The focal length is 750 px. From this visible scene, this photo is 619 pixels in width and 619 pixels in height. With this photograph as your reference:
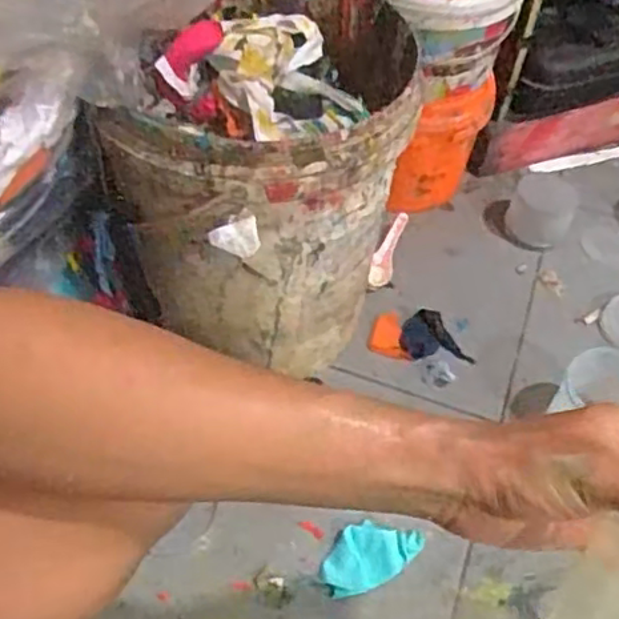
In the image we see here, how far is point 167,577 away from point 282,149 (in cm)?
42.5

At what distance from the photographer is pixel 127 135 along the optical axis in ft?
1.941

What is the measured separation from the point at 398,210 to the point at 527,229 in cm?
18.1

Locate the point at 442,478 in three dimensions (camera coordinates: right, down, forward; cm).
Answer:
(6.2, 7.8, 35.3)

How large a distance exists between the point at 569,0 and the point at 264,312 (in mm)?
694

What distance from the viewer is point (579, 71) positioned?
39.65 inches

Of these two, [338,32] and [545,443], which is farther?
[338,32]

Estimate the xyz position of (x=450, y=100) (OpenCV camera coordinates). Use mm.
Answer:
(175, -260, 907)

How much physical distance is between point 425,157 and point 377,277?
6.65 inches

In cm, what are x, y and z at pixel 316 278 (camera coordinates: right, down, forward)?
(0.7, -3.1, 72.9)

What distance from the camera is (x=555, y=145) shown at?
1.128 meters

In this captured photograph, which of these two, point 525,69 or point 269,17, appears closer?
point 269,17

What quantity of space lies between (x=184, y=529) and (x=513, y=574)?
323 mm

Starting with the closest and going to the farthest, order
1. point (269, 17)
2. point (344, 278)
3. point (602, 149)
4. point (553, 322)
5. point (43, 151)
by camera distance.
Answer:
point (43, 151) < point (269, 17) < point (344, 278) < point (553, 322) < point (602, 149)

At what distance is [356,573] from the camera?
29.21 inches

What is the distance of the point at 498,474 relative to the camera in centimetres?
34.5

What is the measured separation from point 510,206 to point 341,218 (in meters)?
0.457

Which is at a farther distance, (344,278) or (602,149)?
(602,149)

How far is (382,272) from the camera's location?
0.987 metres

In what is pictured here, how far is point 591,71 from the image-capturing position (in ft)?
3.333

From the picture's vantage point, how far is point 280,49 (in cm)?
68.7

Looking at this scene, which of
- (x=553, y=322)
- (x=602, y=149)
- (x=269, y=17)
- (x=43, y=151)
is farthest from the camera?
(x=602, y=149)

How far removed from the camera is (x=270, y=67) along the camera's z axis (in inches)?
26.33
